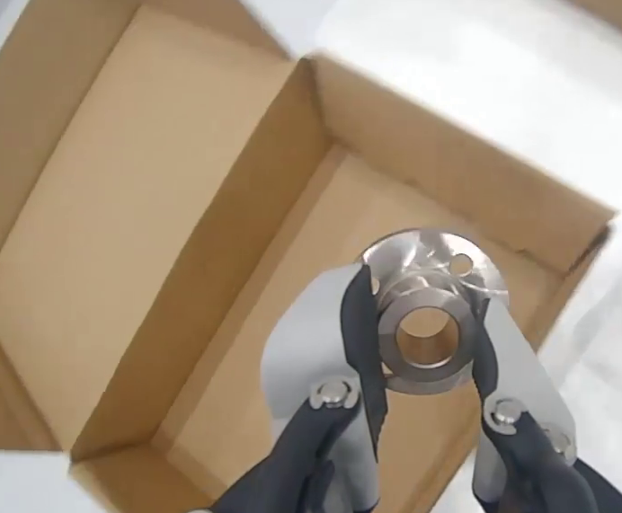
Q1. Is the spot at pixel [400, 342] at less than 7.4 inches from the camera? Return a boolean.
A1. true

Q2. So how far is the spot at pixel [548, 254] from the spot at pixel [60, 412]? I need it in inches.
A2. 13 inches

Q3. What's the depth to the spot at pixel [342, 341]? I need it in inches.
A3. 4 inches

Q4. camera to the spot at pixel [60, 412] distance pls
I need it in inches.
A4. 12 inches

Q5. The spot at pixel [127, 92] to the spot at pixel [216, 193], how far? I need it in inches.
A5. 5 inches

